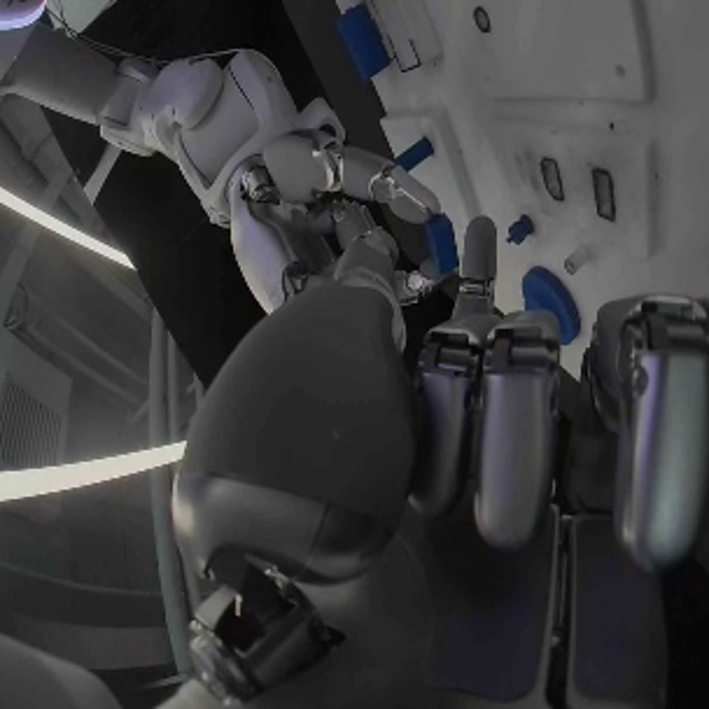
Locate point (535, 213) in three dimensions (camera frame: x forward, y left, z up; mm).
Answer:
(193, -130, 78)

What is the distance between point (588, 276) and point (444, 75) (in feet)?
0.53

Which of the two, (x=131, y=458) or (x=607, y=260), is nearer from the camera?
(x=607, y=260)

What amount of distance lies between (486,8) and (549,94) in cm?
5.0

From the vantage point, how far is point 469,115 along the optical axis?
0.20 metres

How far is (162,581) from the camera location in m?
1.57

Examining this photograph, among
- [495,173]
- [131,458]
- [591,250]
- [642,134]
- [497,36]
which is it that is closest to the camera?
[642,134]

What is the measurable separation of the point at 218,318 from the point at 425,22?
155.5cm

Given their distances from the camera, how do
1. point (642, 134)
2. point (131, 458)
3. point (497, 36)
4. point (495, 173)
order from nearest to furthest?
point (642, 134) < point (497, 36) < point (495, 173) < point (131, 458)

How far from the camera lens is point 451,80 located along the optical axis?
19.1cm

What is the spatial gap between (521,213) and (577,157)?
0.10m

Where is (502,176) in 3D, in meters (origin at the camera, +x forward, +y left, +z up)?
(0.191, -0.104, 0.099)

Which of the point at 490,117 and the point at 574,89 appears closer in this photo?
the point at 574,89

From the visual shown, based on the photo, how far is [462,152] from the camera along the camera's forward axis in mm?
241

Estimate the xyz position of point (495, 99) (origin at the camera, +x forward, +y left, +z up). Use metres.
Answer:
(0.159, -0.088, 0.128)

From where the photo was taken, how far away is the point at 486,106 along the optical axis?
173 mm

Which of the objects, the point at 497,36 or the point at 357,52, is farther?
the point at 357,52

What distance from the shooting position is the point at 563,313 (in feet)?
0.67

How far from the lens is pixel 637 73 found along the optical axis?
0.208 feet

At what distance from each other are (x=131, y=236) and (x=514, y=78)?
1.83 meters

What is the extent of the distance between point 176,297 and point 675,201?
1762 millimetres

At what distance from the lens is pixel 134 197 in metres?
1.34

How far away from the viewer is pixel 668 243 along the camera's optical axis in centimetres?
9.7
